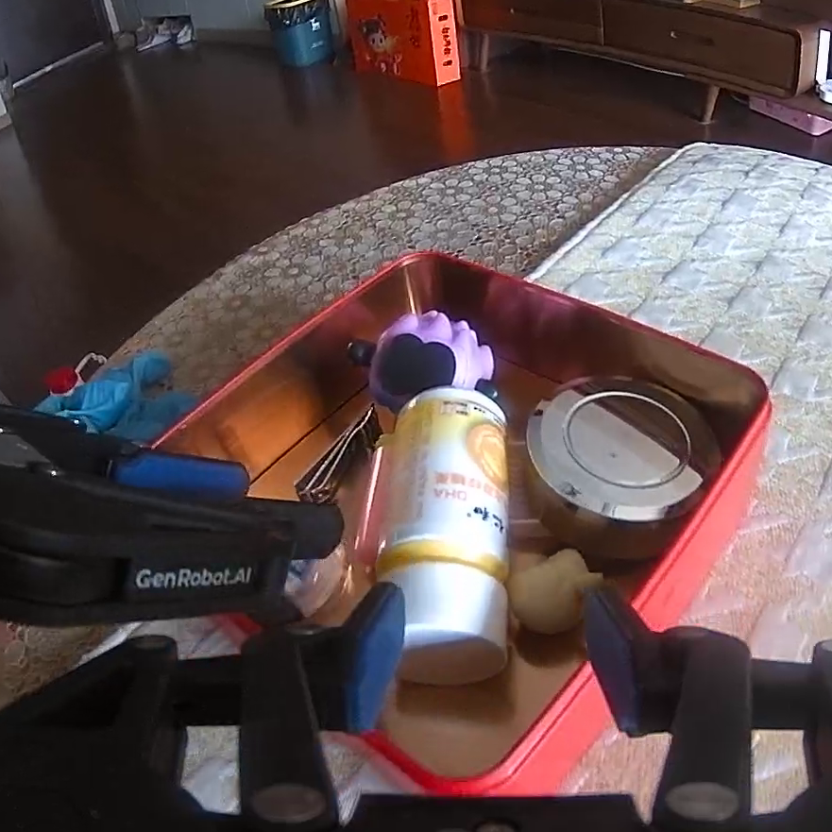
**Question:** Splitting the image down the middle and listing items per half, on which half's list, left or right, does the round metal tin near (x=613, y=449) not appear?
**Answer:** Left

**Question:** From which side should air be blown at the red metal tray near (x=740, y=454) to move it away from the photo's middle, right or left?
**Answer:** Left

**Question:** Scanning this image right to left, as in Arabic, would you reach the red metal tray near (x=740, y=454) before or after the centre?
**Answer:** Before

